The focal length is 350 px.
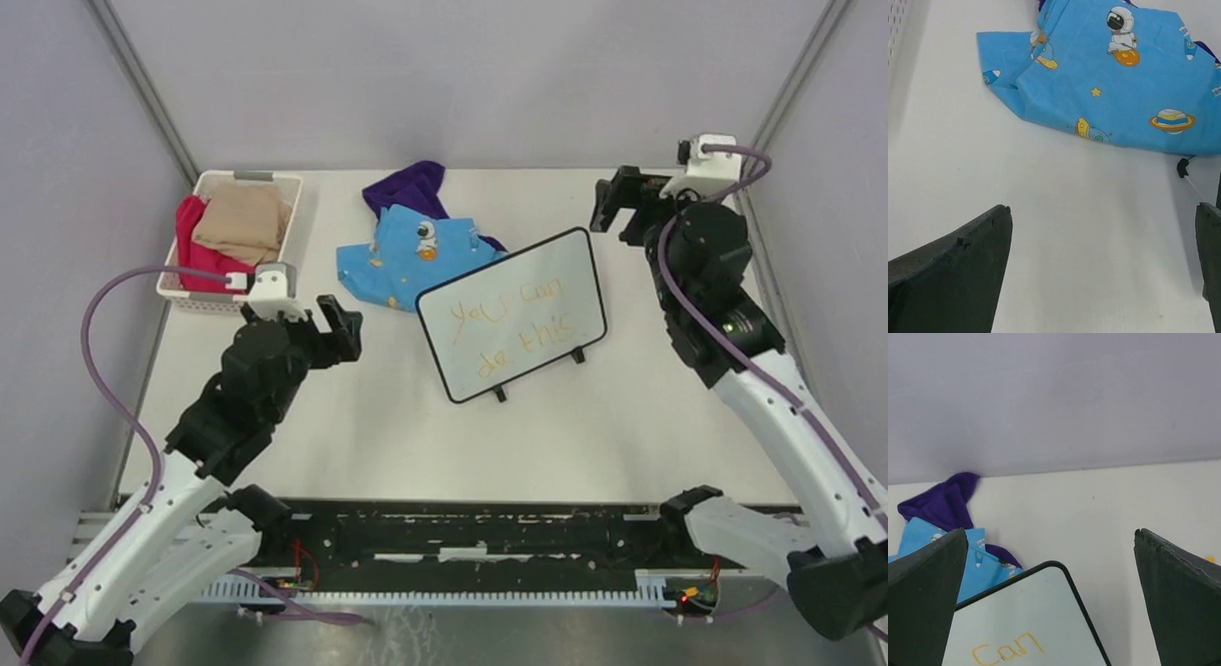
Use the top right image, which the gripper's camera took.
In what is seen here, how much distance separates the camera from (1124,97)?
0.418 metres

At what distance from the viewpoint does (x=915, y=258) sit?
96 mm

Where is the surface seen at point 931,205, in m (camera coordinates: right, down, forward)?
(-0.118, 0.039, 0.365)

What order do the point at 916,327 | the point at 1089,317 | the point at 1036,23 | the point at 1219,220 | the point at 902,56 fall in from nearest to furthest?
the point at 916,327 → the point at 1219,220 → the point at 1089,317 → the point at 902,56 → the point at 1036,23

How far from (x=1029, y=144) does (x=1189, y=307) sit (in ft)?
0.817

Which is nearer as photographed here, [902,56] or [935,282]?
[935,282]

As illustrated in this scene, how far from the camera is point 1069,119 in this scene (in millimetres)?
399

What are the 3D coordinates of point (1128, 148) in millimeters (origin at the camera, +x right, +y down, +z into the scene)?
(92, -21, 421)

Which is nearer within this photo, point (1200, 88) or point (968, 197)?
point (968, 197)

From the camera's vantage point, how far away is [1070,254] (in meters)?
0.363

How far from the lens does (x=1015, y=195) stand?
0.380 m

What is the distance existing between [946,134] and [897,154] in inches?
1.99

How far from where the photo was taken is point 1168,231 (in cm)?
38.7

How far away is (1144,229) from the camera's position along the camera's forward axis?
0.384m

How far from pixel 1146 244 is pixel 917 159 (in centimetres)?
25.6

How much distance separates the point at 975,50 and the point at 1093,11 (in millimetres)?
156

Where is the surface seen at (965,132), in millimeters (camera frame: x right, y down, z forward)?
(-95, -37, 400)

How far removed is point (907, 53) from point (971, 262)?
384 mm

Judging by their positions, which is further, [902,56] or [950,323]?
[902,56]

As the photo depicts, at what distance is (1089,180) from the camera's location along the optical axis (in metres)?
0.398

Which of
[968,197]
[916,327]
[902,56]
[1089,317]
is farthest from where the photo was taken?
[902,56]

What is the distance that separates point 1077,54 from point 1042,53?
0.044 metres

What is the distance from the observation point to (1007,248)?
0.147 metres
